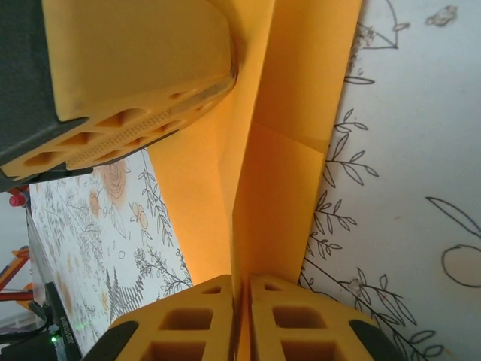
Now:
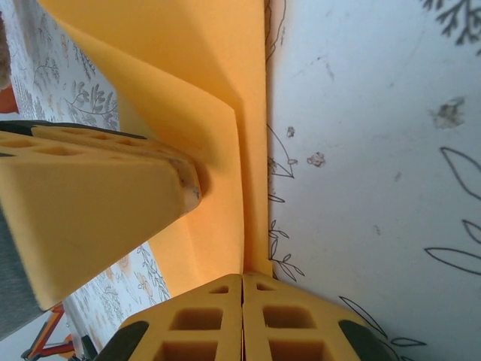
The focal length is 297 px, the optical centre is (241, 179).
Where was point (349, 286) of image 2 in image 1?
[445, 182]
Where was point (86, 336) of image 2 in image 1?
[51, 283]
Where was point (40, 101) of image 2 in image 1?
hidden
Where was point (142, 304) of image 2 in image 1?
[131, 240]
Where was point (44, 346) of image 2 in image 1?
[2, 290]
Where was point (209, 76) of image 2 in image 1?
out of view
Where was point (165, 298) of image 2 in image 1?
[164, 228]
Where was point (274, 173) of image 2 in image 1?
[368, 47]
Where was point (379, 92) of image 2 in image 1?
out of view
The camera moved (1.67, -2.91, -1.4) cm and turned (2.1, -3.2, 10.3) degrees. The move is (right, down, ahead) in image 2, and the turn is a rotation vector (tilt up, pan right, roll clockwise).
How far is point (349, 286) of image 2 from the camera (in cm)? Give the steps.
In image 1: (445, 182)
Lens distortion: small
With the camera's turn undone = (445, 182) rotated by (-2.1, 3.2, -10.3) degrees = (468, 154)
Shift in y = 154 - 286 = -132 px
Pixels from centre = 154 - 179 = -25 px
Depth = (focal length * move down - pixels from centre * move ahead) / shift = (297 * (-2.91) - (-25) * (-1.4)) / (-132) = (-864.27 - 35) / (-132) = -899.27 / (-132) = 6.8 cm
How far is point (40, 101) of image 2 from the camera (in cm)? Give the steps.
In image 1: hidden, so can't triangulate
Estimated depth: about 29.4 cm
